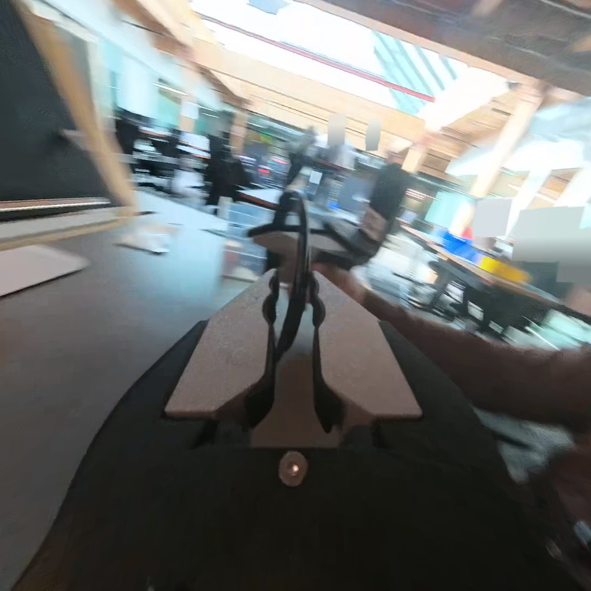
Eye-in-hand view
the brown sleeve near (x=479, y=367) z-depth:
0.37 metres
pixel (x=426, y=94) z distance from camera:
4.67 metres
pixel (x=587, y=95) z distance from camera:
3.12 metres
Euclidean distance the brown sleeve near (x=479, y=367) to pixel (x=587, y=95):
5.10 metres
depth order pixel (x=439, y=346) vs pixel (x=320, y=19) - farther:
Pixel (x=320, y=19)
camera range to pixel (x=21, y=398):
0.18 metres
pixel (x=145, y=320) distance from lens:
0.28 metres
